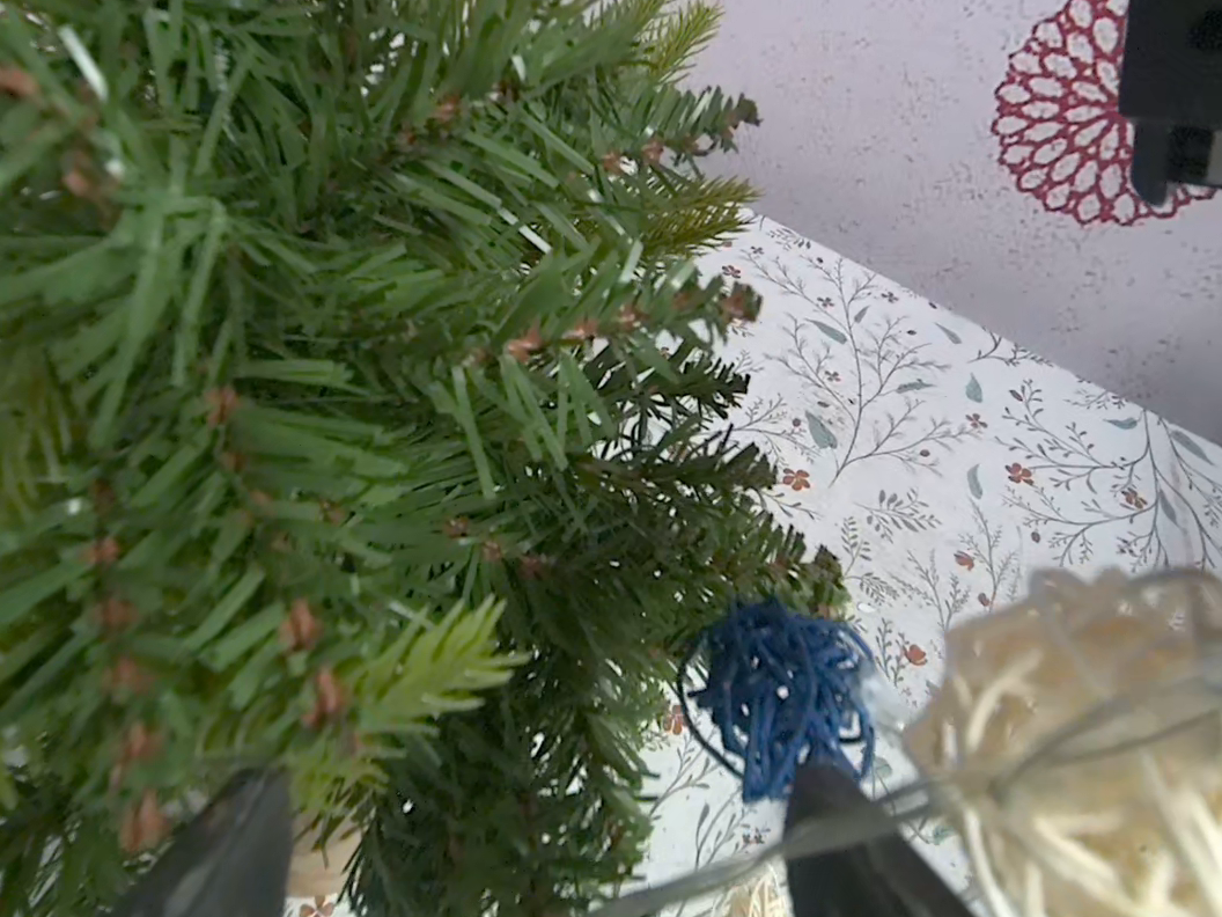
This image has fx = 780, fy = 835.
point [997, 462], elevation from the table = 0 inches
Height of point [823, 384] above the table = 0 inches
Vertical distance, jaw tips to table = 10 inches
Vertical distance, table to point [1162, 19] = 13 inches
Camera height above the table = 14 inches
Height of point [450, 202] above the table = 11 inches
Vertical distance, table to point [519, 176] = 11 inches
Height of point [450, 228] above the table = 11 inches
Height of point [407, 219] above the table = 11 inches
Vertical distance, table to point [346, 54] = 12 inches
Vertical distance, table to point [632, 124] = 11 inches
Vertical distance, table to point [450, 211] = 11 inches
